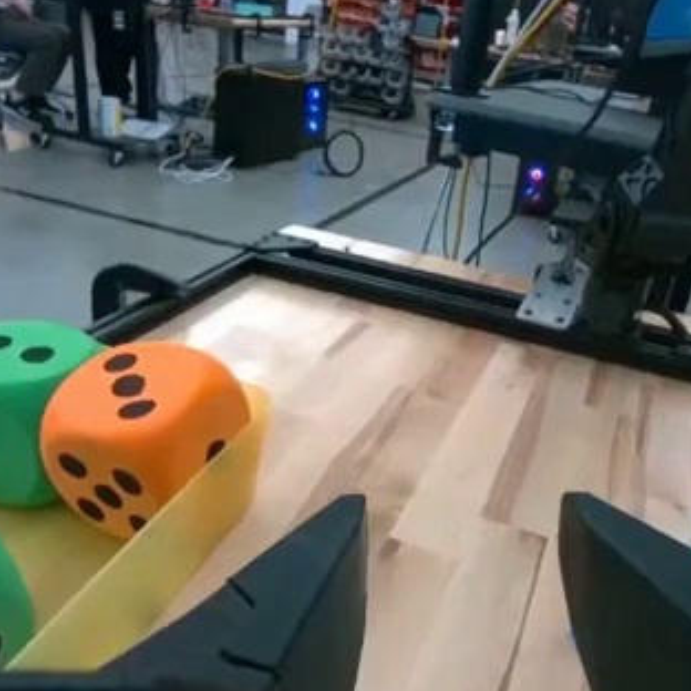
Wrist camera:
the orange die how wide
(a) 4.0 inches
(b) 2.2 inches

(a)

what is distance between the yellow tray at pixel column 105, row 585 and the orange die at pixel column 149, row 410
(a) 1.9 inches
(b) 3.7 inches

(b)

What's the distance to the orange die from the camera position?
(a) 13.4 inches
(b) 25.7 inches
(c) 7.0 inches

(a)

